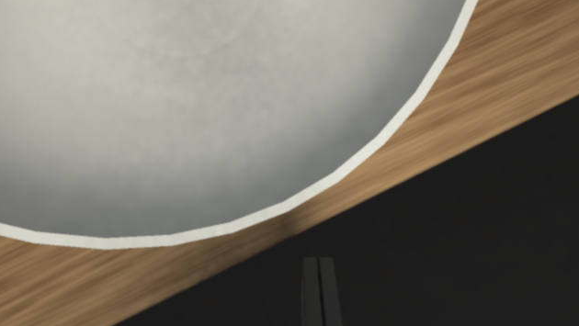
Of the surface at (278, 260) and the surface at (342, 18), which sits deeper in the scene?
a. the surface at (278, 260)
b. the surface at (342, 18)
a.
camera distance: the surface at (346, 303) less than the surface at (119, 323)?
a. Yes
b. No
a.
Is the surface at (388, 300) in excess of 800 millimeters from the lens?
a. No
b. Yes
a.
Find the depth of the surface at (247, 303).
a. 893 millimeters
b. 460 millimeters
b.
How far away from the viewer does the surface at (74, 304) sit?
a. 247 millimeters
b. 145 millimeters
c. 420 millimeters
b.
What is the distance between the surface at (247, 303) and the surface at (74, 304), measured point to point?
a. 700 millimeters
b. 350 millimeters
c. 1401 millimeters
b.
